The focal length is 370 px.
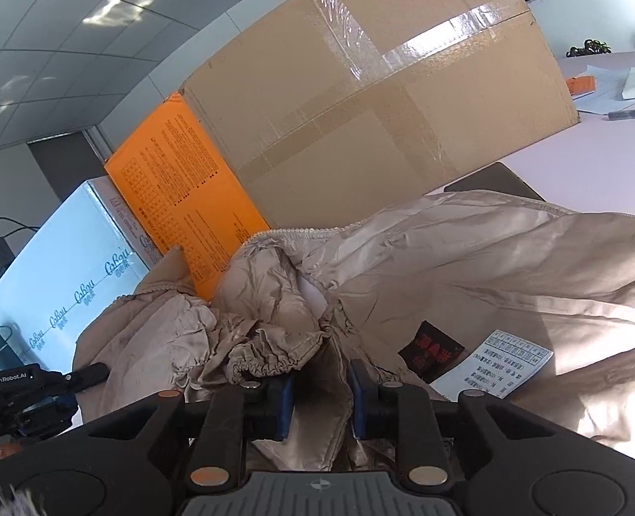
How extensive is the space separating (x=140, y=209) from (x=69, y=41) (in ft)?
9.056

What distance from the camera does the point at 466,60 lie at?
0.334 metres

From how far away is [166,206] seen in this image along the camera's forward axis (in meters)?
0.522

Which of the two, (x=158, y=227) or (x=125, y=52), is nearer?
(x=158, y=227)

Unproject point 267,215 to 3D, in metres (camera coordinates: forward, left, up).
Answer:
(0.471, 0.064, 0.055)

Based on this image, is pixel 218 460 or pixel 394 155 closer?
pixel 218 460

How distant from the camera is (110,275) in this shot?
20.36 inches

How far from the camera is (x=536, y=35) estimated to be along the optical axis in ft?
0.976

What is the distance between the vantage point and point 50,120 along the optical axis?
2.933m

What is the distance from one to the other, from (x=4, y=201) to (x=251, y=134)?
338.9 centimetres

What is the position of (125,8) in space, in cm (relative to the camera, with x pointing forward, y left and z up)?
(218.6, 153.3, 204.3)

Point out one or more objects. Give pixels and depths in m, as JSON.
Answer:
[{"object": "brown box", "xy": [369, 97], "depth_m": 0.379}]

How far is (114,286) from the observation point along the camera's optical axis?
52.3 cm

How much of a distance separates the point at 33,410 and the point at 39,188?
3.748 metres

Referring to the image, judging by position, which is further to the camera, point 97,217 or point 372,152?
point 97,217

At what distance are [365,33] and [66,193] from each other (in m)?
3.965

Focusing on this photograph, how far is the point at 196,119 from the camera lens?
449 millimetres

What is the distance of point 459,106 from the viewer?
1.180 ft
